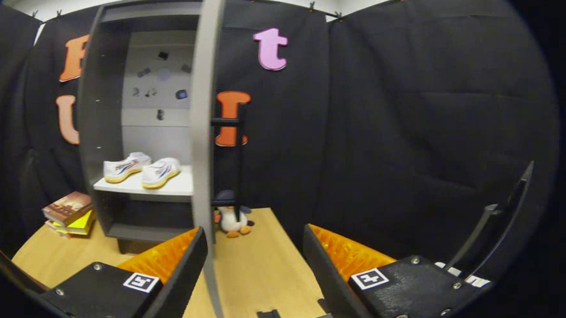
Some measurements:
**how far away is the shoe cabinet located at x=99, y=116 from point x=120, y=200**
Looks like 356 millimeters.

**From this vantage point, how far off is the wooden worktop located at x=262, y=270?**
I'd estimate 570 millimeters.

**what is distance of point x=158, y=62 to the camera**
Approximately 605 millimeters.

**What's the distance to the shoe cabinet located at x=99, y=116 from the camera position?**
About 438 millimeters.

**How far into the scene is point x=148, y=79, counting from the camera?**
About 610 millimeters.

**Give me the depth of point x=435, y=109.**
That's 693 millimeters.

